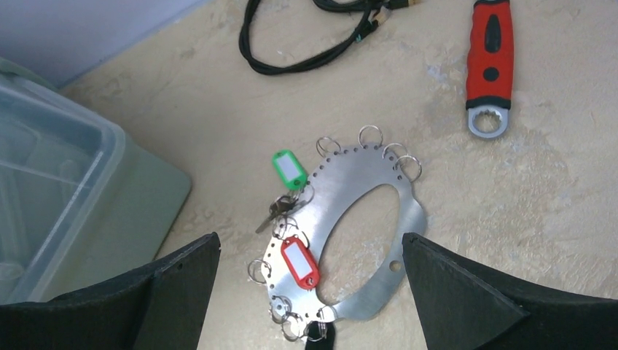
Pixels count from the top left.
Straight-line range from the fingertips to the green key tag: one hundred sixty-five millimetres.
